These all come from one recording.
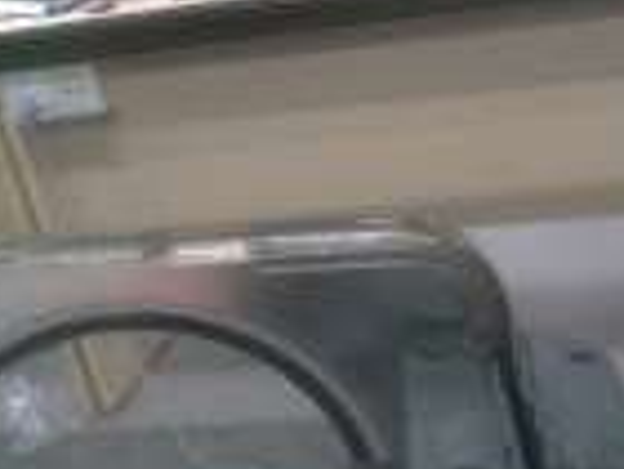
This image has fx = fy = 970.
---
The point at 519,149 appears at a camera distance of 1.56 m.
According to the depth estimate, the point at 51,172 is 1.74 m from the camera.
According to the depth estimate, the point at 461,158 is 1.59 m from the camera.
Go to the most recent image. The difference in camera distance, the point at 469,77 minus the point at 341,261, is 1.41 m.
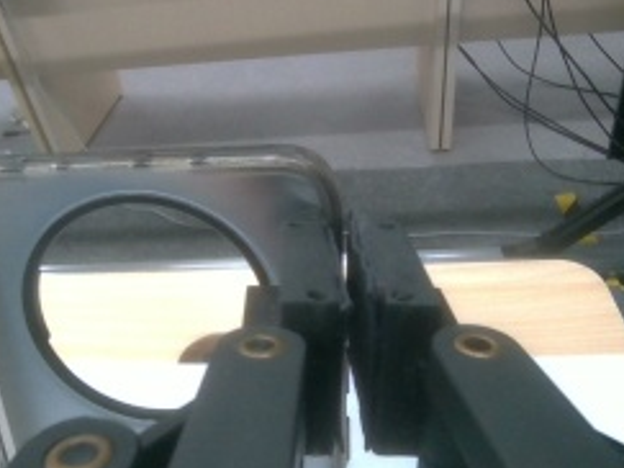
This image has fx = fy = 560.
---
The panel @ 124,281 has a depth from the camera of 0.41 m.
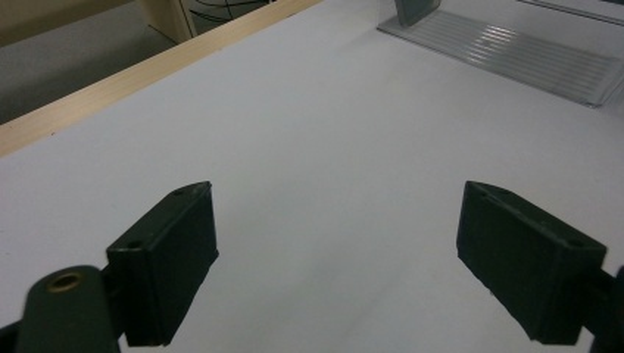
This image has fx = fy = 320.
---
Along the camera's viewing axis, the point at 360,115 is 0.30 m out.
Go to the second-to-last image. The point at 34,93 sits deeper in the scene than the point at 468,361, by 1.48 m.
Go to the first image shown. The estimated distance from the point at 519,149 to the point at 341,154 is 0.29 m.
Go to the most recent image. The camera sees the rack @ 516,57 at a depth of 0.35 m.
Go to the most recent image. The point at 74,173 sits 0.28 m from the camera.
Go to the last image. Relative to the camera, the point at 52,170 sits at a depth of 0.28 m.
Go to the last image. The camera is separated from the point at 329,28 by 0.41 m.
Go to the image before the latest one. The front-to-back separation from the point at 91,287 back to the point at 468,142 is 1.28 m.
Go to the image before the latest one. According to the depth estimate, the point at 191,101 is 2.04 m from the camera.
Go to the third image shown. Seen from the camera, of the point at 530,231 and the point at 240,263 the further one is the point at 240,263.
